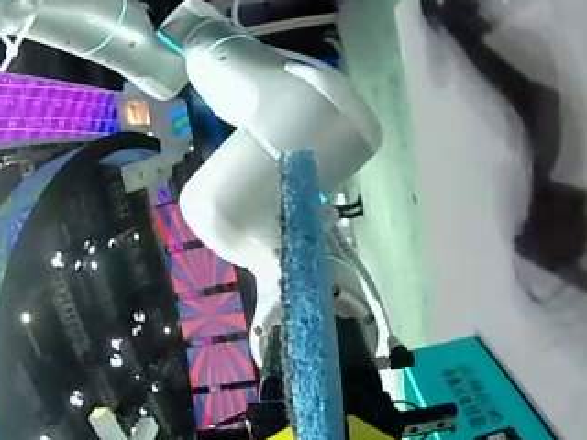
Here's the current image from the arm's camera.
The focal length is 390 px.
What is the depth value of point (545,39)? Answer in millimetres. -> Somewhere near 285 millimetres.
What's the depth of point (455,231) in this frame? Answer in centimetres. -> 64.6 centimetres from the camera.
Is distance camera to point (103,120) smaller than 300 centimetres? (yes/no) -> No.
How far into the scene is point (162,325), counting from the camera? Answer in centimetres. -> Close to 725.7 centimetres.
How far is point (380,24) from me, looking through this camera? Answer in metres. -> Close to 3.373 metres.
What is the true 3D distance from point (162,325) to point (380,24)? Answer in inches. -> Around 255.9 inches, point to point.
